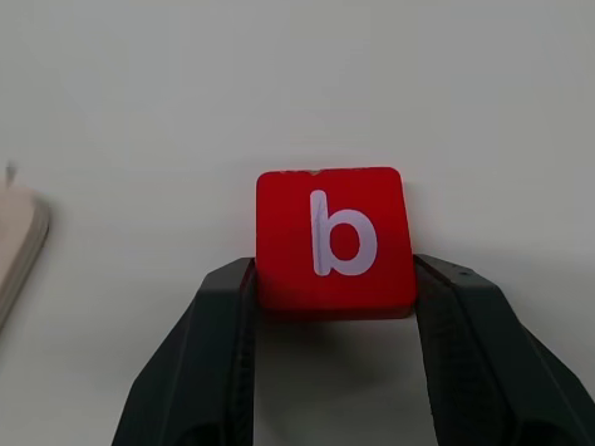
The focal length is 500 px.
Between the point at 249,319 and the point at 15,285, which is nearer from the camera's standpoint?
the point at 249,319

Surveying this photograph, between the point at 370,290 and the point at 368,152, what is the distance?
43 mm

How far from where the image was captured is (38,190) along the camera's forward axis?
114 mm

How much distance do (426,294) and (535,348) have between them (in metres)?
0.023

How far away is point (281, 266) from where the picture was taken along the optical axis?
94 mm

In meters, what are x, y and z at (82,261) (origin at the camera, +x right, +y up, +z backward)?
(-0.048, -0.009, -0.109)

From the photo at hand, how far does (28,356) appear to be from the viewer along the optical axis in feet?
0.330

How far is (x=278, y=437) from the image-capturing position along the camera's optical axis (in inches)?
3.76

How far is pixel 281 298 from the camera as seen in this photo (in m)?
0.092

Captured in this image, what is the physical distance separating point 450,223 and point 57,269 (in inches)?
3.52

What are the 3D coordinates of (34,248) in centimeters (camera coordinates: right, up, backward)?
(-5.9, -0.6, -10.9)

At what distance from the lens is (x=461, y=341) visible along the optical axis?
71 millimetres

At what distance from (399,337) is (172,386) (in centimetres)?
5.9

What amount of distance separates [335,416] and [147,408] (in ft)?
0.156

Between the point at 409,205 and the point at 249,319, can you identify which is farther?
the point at 409,205

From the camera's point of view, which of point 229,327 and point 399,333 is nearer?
point 229,327

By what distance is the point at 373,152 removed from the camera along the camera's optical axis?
4.84 inches

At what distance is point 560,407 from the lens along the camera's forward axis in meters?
0.061

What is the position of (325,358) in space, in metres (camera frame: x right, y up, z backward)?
(0.006, -0.029, -0.105)

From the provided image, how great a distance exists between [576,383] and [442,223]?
56 millimetres

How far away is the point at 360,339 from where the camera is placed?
107mm
